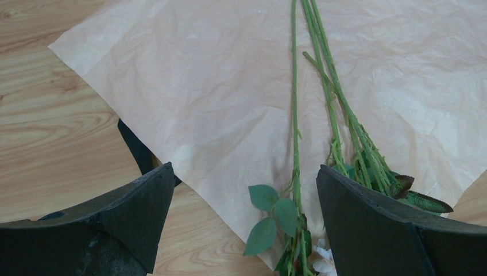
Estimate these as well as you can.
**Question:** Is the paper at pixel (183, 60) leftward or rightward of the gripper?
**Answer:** left

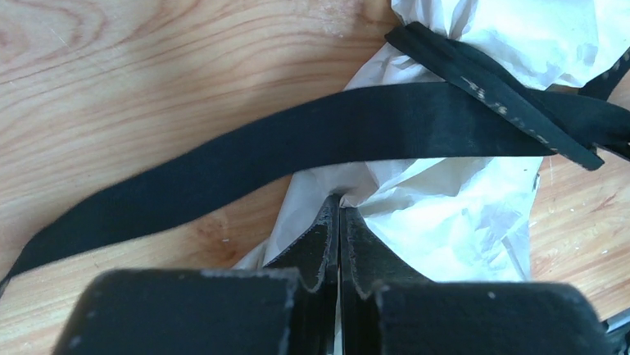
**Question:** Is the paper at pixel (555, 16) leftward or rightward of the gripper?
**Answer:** right

